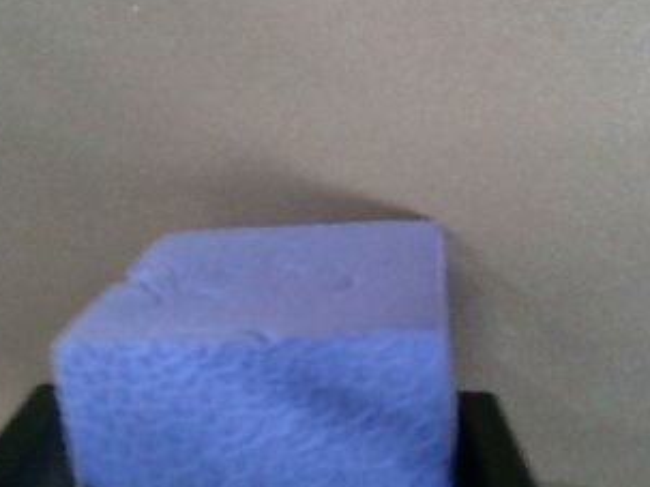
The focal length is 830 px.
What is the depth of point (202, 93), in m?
0.17
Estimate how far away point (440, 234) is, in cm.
16.3
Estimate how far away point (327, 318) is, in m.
0.12
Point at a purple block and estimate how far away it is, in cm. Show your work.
Pixel: (256, 391)
Edges: (69, 446), (453, 427)
Size in the image = sqrt((453 - 69)^2 + (446 - 427)^2) = 384 px
Real size: about 5.4 cm
Depth = focal length * real size / size in the image = 830 * 5.4 / 384 = 11.7 cm
